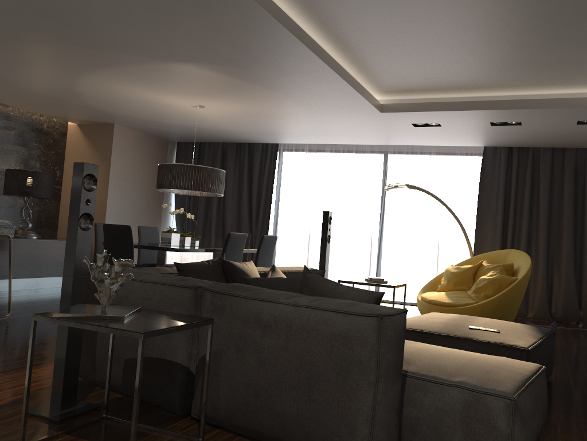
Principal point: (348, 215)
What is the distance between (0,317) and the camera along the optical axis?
4.81 metres

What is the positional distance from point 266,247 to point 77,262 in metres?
3.62

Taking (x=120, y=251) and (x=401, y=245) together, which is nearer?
(x=120, y=251)

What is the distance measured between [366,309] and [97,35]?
3.50 m

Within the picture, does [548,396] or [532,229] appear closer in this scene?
[548,396]

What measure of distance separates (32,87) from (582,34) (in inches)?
232

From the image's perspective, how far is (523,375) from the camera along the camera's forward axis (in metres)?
2.36

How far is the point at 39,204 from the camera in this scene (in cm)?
767

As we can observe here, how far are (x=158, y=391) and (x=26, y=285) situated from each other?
537 cm

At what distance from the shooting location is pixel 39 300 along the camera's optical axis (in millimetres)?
6024

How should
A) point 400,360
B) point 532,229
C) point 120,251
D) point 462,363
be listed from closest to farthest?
1. point 400,360
2. point 462,363
3. point 120,251
4. point 532,229

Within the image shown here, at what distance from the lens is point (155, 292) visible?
275 centimetres

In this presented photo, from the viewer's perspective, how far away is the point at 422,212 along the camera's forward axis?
8148 mm

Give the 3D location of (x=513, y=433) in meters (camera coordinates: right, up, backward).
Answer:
(0.67, -0.89, -2.06)

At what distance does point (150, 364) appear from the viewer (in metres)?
2.67

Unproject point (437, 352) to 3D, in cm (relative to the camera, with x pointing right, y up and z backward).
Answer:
(45, -71, -260)

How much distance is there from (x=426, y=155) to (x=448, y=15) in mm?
4518

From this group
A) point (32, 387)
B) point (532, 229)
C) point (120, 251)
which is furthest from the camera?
point (532, 229)

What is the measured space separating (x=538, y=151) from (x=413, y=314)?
3.05 meters

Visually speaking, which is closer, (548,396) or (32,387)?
(32,387)

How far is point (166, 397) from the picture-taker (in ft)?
8.63

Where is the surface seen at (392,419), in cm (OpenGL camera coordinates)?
(18, -85, -212)

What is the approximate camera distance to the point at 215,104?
20.1 ft
